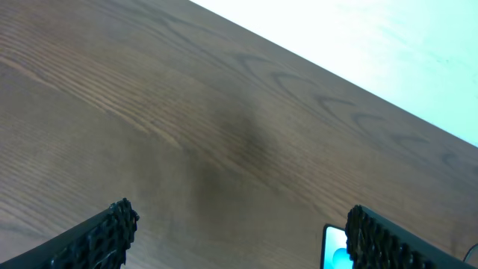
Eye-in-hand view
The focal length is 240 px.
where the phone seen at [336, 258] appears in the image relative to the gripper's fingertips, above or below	below
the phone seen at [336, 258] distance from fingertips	0.36 metres
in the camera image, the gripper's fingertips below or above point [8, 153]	below
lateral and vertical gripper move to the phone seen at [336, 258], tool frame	right by 0.15 metres / down by 0.27 metres
